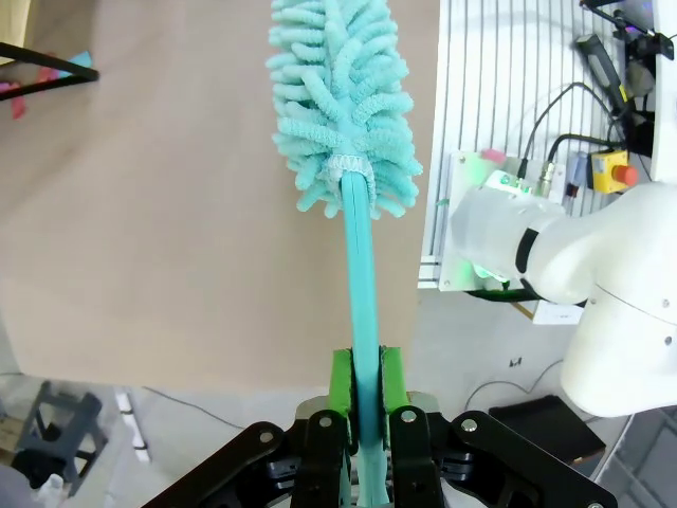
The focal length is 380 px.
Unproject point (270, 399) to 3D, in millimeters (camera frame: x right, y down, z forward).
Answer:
(-315, 585, 1536)

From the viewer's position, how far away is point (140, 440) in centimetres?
146.1

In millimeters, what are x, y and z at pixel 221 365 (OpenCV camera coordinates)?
(-161, 137, 473)

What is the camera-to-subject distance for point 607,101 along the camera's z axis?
1.972ft

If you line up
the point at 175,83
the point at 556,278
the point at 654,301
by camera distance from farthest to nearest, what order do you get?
1. the point at 556,278
2. the point at 175,83
3. the point at 654,301

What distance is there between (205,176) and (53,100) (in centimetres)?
22.4

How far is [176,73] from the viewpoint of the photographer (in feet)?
1.170

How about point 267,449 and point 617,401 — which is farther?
point 617,401

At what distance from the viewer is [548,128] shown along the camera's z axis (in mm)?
597

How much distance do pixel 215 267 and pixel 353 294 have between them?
33.7 centimetres

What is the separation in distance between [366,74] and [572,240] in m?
0.346

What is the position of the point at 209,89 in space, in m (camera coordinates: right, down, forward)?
(-0.146, -0.186, 0.370)

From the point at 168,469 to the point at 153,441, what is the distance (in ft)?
0.647

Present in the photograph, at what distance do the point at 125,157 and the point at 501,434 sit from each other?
436 mm

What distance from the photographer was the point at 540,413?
1.719m

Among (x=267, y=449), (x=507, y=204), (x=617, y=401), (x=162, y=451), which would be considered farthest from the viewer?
(x=162, y=451)

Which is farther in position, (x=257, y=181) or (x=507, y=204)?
(x=507, y=204)

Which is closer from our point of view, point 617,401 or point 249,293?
point 617,401

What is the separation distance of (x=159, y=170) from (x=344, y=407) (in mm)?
372

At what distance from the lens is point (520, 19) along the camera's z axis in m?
0.531

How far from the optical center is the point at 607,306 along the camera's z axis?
30.9 cm

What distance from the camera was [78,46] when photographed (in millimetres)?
318

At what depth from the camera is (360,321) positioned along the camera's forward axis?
132 mm
